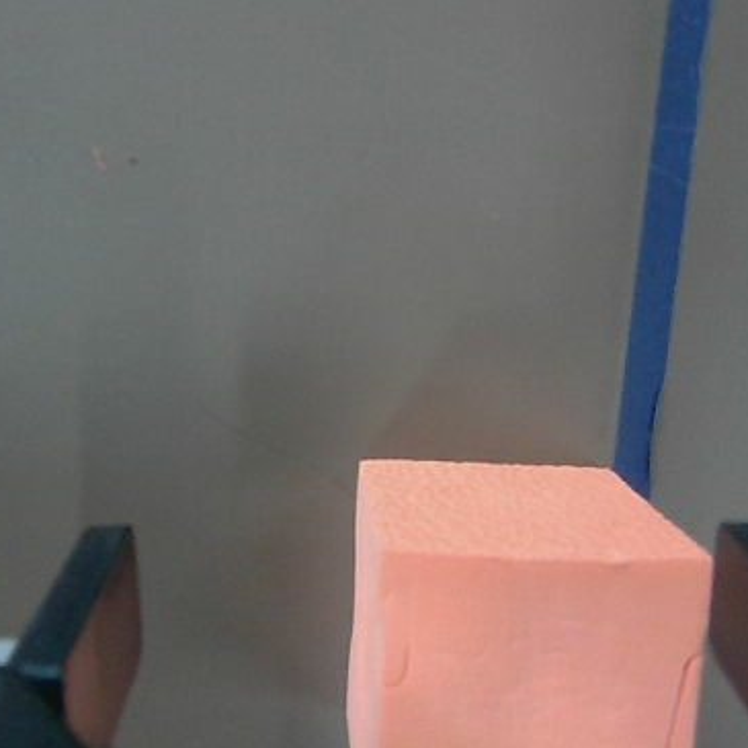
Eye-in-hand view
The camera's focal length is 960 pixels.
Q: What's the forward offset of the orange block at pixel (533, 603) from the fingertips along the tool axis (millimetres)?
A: 10 mm in the pointing direction.
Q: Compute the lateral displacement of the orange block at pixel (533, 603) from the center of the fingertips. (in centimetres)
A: Probably 2.1 cm to the right.
